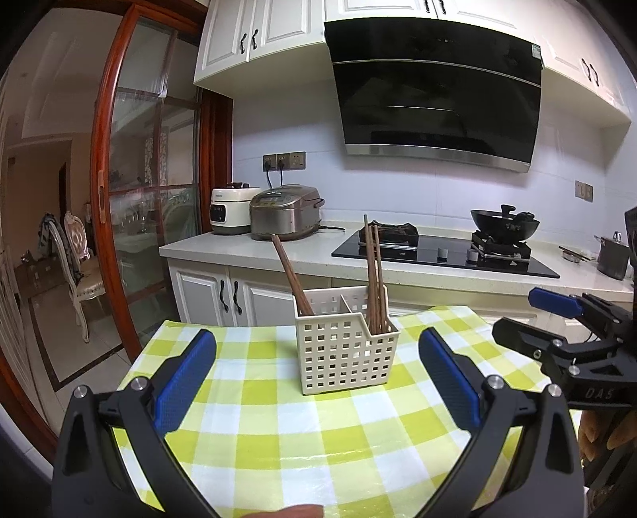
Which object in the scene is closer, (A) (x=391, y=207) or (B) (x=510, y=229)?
(B) (x=510, y=229)

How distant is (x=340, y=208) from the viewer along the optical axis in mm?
1240

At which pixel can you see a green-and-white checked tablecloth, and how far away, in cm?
(319, 437), 26.5 cm

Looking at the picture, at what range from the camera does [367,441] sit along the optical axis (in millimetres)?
256

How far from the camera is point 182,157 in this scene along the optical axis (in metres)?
1.16

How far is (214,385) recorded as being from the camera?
35.0 centimetres

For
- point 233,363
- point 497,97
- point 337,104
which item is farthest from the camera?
point 337,104

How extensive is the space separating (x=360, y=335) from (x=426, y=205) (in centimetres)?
97.6

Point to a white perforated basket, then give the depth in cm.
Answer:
(347, 358), 32.8 cm

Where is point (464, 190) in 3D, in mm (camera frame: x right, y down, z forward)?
(712, -349, 998)

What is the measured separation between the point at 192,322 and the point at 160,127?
1.02 m

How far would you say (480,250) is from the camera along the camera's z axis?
0.76 m

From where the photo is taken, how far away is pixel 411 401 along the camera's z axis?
12.50 inches

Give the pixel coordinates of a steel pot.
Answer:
[613,259]

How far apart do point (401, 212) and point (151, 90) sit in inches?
57.05

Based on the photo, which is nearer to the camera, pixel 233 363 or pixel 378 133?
pixel 233 363

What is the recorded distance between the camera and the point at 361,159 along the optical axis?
1.13m

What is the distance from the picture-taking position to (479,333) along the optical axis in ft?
1.54

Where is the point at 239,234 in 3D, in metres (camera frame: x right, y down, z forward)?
(-0.374, -0.132, 1.132)

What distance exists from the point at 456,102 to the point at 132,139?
143.5 cm

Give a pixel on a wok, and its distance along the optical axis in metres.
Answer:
(503,226), 0.661 metres

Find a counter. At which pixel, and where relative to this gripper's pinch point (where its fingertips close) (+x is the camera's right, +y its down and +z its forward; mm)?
(239, 246), offset (-296, -96, 775)

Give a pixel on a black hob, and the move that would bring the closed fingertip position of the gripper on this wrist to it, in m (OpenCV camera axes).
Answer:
[438,254], offset (0.369, -0.060, 0.555)
